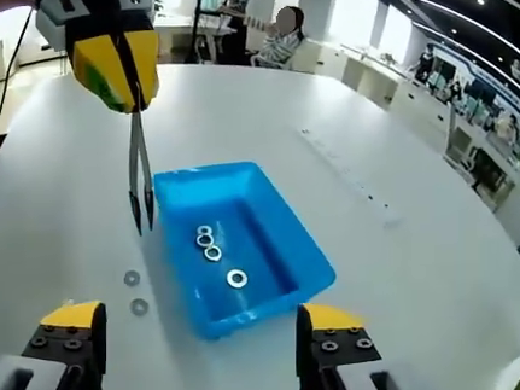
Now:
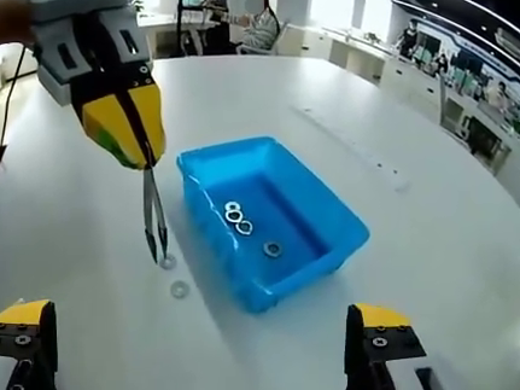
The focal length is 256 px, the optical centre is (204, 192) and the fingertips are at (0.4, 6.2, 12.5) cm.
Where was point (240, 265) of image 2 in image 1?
[200, 292]
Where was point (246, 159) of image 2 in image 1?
[226, 184]
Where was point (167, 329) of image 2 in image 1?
[123, 343]
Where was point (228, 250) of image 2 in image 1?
[191, 275]
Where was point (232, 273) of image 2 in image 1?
[191, 299]
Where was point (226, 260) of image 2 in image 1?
[187, 285]
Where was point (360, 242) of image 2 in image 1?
[325, 283]
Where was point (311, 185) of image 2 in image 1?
[286, 217]
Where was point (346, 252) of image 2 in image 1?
[311, 292]
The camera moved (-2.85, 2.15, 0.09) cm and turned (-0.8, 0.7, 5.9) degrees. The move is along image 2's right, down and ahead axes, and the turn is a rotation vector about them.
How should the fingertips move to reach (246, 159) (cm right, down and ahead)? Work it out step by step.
In image 1: (226, 184)
Lens distortion: small
Corrected for the turn = (226, 184) rotated by (0.8, -0.7, -5.9) degrees = (222, 178)
Disparity in x = 222 - 246 = -24 px
Pixels from centre = 222 - 204 = 18 px
Depth = (focal length * move right - pixels from centre * move ahead) / disparity = (256 * (-2.85) - 18 * 0.09) / (-24) = (-729.6 - 1.62) / (-24) = -731.22 / (-24) = 30.5 cm
Right of the camera = (x - centre x) * depth / focal length = (246 - 204) * 30.5 / 256 = 5.0 cm
Down from the camera = (y - centre y) * depth / focal length = (159 - 192) * 30.5 / 256 = -3.9 cm
Offset = (right, down, depth) - fingertips = (5.0, -3.9, 30.5) - (0.4, 6.2, 12.5) = (4.6, -10.1, 18.0) cm
Between the fingers? no
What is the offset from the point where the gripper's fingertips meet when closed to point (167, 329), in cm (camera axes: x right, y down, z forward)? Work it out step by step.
In image 1: (123, 343)
Lens distortion: too large to triangulate
Estimated depth ~ 17.8 cm
Right of the camera ~ -2.9 cm
Down from the camera ~ 10.6 cm
Offset = (right, down, depth) - fingertips = (-2.9, 10.6, 17.8) - (0.4, 6.2, 12.5) = (-3.3, 4.4, 5.3) cm
Between the fingers? no
